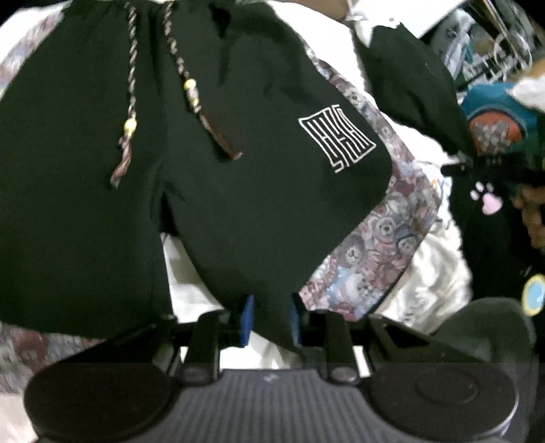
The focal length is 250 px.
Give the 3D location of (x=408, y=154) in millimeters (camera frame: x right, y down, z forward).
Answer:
(194, -120, 305)

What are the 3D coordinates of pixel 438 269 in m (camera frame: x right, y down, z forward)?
(0.230, 0.041, 0.291)

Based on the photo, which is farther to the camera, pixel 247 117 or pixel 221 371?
pixel 247 117

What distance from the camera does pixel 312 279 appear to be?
223 millimetres

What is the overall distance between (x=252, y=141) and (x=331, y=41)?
1.109 ft

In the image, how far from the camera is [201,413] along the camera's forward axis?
45 mm

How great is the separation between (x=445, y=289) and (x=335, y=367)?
1.056 feet

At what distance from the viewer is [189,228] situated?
180 mm

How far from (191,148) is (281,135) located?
0.09 m

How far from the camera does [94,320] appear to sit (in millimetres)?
145

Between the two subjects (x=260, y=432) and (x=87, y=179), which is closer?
(x=260, y=432)

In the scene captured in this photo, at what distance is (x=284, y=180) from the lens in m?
0.23

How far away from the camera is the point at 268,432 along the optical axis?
4.1 centimetres

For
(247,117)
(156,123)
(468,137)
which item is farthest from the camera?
(468,137)

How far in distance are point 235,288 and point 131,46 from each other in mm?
300

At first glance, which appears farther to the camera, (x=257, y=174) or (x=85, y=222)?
(x=257, y=174)

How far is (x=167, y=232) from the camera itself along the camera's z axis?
0.605 feet

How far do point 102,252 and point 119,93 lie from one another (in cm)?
16.0

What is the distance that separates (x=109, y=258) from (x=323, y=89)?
307mm

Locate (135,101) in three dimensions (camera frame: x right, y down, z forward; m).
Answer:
(-0.130, -0.133, 0.190)

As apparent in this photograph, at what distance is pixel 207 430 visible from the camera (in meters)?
0.04

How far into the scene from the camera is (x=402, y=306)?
0.841ft

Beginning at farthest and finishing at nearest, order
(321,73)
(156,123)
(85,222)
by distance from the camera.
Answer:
(321,73) > (156,123) > (85,222)
